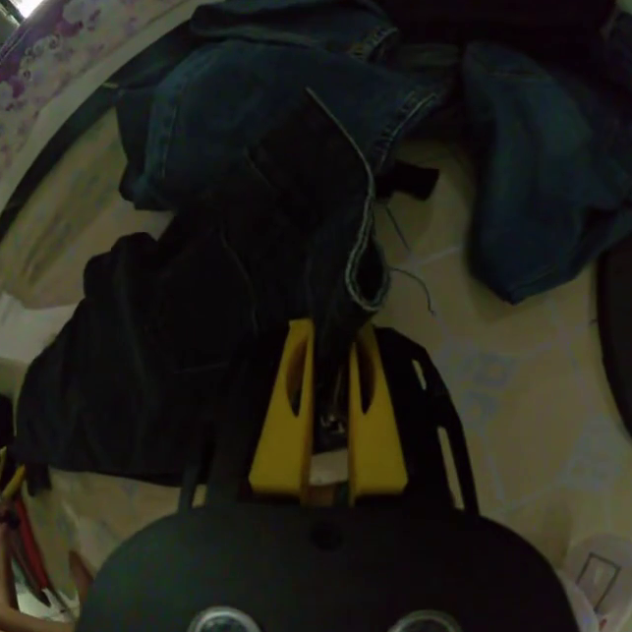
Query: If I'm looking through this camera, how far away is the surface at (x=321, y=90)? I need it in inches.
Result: Roughly 5.9 in from the viewpoint.
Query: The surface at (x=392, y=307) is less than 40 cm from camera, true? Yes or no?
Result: yes
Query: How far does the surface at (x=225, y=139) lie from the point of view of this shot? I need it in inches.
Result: Somewhere near 7.1 in.
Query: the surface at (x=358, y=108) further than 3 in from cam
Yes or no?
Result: yes
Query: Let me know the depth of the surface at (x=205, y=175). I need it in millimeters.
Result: Maybe 202 mm.
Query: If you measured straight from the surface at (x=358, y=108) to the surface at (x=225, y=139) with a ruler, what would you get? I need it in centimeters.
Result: Approximately 10.0 cm.
